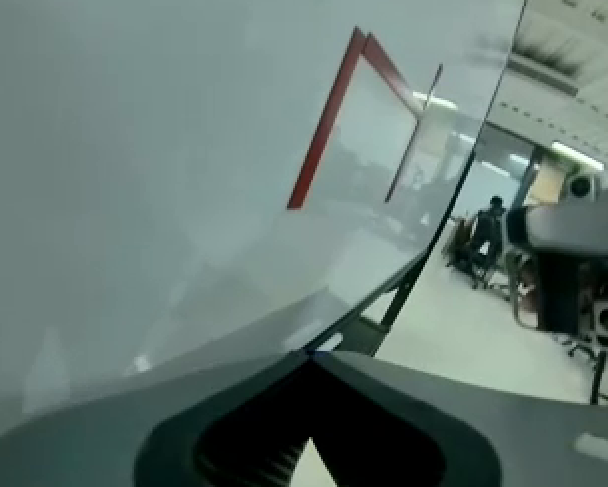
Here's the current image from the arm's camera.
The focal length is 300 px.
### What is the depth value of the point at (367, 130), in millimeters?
156mm.

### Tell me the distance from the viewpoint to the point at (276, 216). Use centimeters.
12.7cm.

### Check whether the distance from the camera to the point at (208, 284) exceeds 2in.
Yes.

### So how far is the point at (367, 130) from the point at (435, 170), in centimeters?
27.6cm.

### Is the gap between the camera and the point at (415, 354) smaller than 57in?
No.

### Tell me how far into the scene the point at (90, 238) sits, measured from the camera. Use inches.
2.6in.

